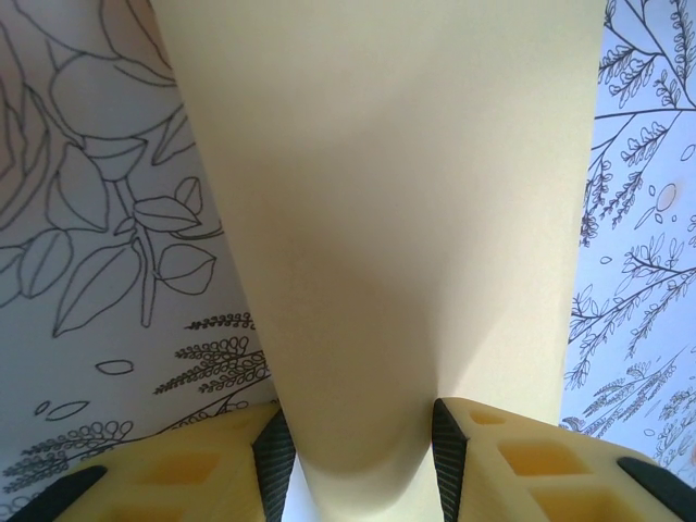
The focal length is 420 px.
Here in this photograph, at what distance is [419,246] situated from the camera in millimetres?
87

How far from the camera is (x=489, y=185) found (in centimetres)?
9.1

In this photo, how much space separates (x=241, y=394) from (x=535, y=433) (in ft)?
0.180

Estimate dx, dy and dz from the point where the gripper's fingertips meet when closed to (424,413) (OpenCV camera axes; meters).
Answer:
(0.016, 0.003, 0.011)

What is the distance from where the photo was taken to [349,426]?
97mm

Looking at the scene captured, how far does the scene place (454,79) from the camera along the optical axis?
0.078 meters

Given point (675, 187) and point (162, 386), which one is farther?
point (675, 187)

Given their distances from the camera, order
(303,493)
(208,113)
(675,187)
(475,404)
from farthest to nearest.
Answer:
(675,187) > (303,493) > (475,404) > (208,113)

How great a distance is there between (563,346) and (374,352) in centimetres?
7.4

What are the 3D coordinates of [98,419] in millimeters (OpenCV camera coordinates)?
(-44, 27, 73)

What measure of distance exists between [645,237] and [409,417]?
0.312ft

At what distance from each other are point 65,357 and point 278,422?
0.040m

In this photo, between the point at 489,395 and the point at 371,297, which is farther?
the point at 489,395

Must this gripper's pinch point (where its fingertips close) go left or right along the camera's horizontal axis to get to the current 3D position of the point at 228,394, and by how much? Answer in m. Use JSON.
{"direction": "left", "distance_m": 0.026}

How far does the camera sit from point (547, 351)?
0.421 ft

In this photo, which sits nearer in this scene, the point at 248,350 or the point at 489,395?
the point at 248,350

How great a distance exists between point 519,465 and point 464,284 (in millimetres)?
40

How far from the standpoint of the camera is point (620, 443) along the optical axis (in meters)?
0.188

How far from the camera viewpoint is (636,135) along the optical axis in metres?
0.111

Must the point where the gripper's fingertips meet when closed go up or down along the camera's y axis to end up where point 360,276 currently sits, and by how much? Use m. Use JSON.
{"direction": "up", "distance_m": 0.031}

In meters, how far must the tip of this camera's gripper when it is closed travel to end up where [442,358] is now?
0.024

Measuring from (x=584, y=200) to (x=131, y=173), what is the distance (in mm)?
106

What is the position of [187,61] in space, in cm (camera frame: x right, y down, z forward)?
(-2.3, -2.8, 5.9)

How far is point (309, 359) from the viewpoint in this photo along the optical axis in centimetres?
8.6

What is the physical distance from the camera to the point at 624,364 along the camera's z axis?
0.160 m

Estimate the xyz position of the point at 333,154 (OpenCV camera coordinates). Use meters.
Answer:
(-0.003, -0.018, 0.073)

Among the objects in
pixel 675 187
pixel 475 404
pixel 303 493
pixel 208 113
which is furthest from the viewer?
pixel 675 187
